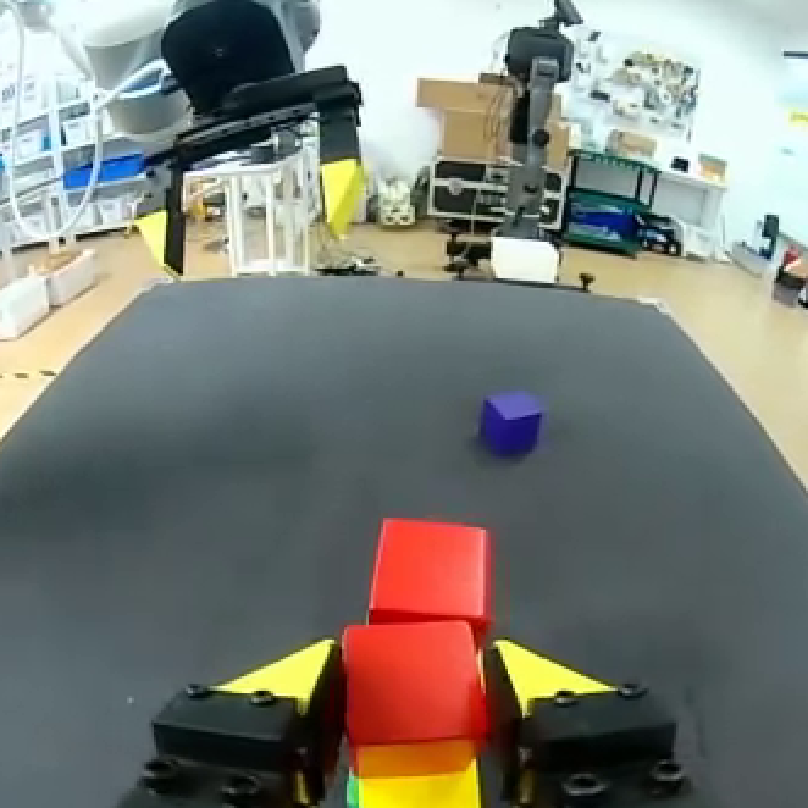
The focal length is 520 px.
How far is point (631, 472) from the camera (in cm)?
35.1
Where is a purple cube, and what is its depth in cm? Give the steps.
Position in the image: (511, 416)
Endpoints: (512, 394), (512, 455)
Size in pixels = 455 − 394 = 61 px
Real size ≈ 4.2 cm
Distance from the camera = focal length × real size / size in pixels = 520 × 4.2 / 61 = 35.8 cm
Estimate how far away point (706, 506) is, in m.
0.329
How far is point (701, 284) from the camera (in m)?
3.276
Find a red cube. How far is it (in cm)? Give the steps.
Position in the image: (430, 565)
Endpoints: (374, 568), (490, 587)
Size in pixels = √((490 − 374)² + (587 − 568)²) = 118 px
Real size ≈ 2.9 cm
Distance from the camera = focal length × real size / size in pixels = 520 × 2.9 / 118 = 12.8 cm
